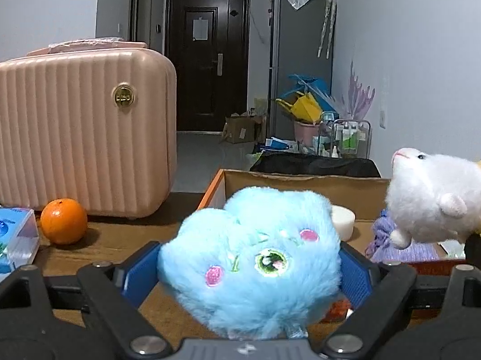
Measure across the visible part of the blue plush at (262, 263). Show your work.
True size ~ 7.4 cm
Edges: (158, 265), (340, 262)
Size in the image = sqrt((340 - 158)**2 + (265 - 262)**2) = 182 px
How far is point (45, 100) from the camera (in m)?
0.387
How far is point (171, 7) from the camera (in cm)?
431.1
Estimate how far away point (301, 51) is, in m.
2.865
